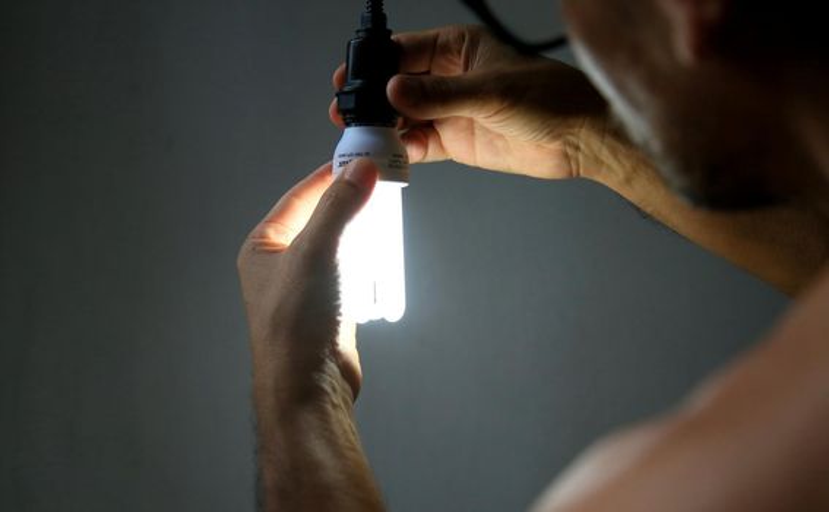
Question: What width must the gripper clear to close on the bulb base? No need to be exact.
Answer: 5 cm

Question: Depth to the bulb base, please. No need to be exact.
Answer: 89 cm

